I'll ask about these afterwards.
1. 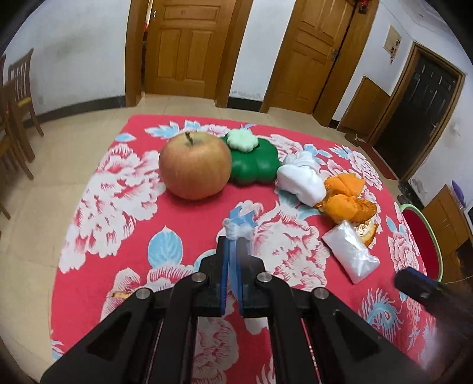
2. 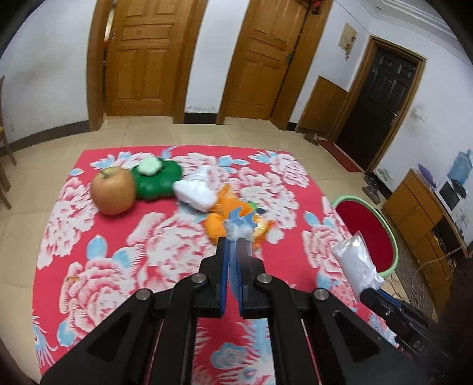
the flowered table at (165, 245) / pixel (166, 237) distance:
1.3 centimetres
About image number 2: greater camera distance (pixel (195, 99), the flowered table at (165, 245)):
pixel (195, 99)
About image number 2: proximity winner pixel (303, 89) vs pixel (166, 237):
pixel (166, 237)
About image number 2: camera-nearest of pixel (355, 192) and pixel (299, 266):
pixel (299, 266)
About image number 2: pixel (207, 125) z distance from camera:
179.0 centimetres
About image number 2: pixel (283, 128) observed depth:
224.4 centimetres
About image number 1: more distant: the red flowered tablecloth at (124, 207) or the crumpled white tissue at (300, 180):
the crumpled white tissue
